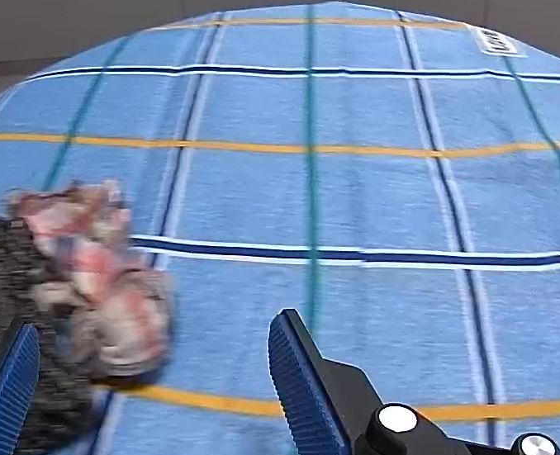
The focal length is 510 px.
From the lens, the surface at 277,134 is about 31 centimeters away.
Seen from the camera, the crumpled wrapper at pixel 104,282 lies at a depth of 19 centimeters.
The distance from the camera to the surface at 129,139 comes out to 31 centimeters.
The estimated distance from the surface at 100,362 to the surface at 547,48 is 145 centimeters.
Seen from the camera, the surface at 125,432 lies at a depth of 18 centimeters.
